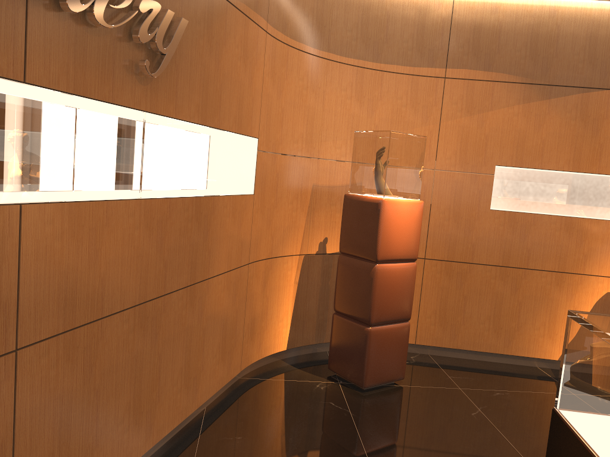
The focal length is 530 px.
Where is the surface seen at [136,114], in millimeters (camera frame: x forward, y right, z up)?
(2373, -756, 512)

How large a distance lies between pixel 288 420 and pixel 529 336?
8.67 feet

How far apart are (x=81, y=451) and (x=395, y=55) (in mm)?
3937

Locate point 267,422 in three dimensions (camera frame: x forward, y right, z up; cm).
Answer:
(344, -24, -127)

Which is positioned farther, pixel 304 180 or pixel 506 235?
pixel 506 235

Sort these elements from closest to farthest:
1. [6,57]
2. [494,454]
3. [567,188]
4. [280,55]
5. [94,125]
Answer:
[6,57] < [94,125] < [494,454] < [280,55] < [567,188]

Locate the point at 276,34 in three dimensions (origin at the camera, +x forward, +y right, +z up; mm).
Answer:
(3881, -212, 1429)

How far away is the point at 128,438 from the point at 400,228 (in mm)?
2370

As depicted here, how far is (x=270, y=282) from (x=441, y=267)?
66.7 inches

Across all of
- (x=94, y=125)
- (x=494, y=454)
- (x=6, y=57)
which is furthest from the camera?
(x=494, y=454)

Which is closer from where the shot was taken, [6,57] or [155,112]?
[6,57]

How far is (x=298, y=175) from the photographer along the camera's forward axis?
4.38m

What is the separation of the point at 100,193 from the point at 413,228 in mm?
2559

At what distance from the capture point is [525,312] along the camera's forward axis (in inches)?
193

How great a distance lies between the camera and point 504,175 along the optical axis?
482 cm

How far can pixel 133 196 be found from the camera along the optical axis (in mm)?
2418

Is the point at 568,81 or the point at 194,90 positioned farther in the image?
the point at 568,81

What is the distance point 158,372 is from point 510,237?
344 centimetres

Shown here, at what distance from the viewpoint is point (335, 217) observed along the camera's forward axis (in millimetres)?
4718

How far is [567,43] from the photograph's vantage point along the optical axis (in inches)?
183

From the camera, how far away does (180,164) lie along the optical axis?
9.18 feet

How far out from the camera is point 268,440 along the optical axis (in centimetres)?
322

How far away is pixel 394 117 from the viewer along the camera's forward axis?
480cm
